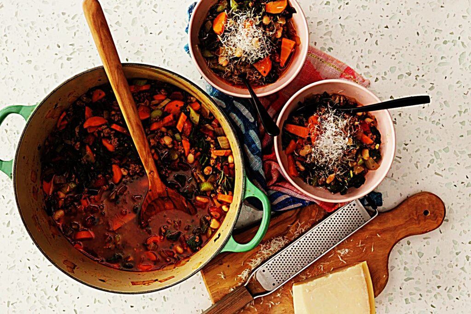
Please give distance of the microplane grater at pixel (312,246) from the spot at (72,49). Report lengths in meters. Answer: 0.426 meters.
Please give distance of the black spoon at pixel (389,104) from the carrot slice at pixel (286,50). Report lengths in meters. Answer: 0.149 meters.
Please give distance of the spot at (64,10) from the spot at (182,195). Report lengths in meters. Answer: 0.307 meters.
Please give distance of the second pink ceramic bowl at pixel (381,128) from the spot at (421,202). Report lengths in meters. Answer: 0.126 meters.
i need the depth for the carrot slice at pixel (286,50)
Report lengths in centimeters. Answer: 80.9 centimeters.
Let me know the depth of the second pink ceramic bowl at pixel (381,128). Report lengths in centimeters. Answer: 81.9 centimeters.
